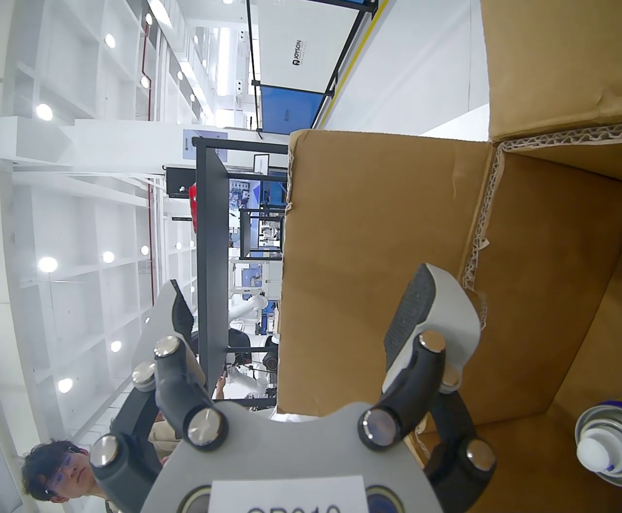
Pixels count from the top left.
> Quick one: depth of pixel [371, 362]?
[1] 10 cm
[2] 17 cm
[2] 17 cm
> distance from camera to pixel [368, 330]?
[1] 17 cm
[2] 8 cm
[1] 17 cm
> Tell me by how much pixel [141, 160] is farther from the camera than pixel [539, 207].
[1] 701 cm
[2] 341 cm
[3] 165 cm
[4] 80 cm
[2] 341 cm
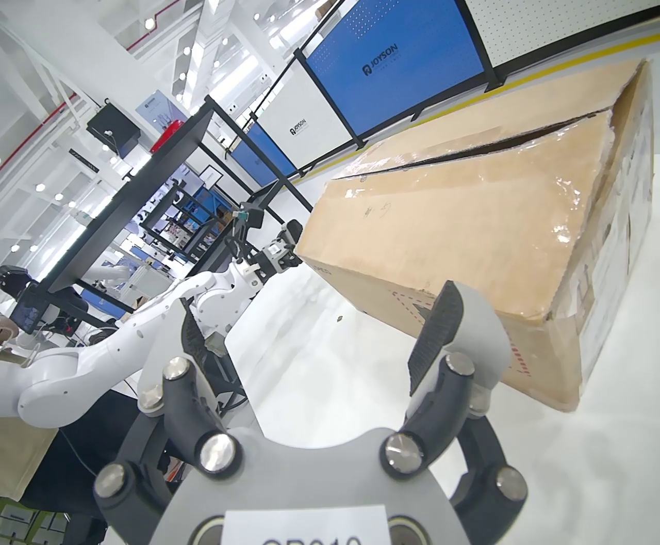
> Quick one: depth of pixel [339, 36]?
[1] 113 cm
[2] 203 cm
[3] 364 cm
[2] 203 cm
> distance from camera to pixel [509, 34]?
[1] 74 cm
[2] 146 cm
[2] 146 cm
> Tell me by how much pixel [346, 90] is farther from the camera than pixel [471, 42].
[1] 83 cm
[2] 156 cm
[1] 83 cm
